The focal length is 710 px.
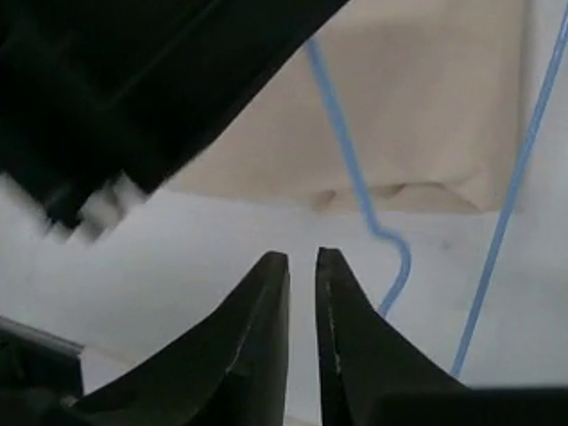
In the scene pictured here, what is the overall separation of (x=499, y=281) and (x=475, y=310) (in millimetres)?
19

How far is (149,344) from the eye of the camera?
0.489m

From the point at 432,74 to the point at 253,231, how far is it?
147 millimetres

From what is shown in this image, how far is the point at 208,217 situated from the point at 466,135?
180 millimetres

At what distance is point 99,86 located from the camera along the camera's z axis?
166mm

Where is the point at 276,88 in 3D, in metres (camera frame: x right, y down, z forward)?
(-0.003, -0.062, 0.353)

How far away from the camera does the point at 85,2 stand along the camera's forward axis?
0.523 ft

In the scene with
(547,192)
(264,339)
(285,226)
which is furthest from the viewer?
(285,226)

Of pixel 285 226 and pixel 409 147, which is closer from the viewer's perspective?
pixel 409 147

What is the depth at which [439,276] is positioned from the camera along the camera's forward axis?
328 mm

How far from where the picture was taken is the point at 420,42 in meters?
0.304

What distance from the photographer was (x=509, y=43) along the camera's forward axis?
0.924 feet

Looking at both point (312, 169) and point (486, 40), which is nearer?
point (486, 40)

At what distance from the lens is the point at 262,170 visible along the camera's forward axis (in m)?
0.371

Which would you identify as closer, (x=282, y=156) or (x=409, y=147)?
(x=409, y=147)

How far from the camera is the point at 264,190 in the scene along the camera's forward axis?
37.3 centimetres

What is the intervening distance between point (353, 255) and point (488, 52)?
0.124 meters

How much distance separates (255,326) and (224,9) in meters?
0.101

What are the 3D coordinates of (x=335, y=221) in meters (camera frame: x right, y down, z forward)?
(0.027, 0.004, 0.362)

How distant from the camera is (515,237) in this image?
0.982 ft

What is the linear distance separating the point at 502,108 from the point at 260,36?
14.3 centimetres

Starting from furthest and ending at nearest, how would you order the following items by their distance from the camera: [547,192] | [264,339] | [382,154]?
[382,154] → [547,192] → [264,339]

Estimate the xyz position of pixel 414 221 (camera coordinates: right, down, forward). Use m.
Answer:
(0.062, 0.004, 0.330)
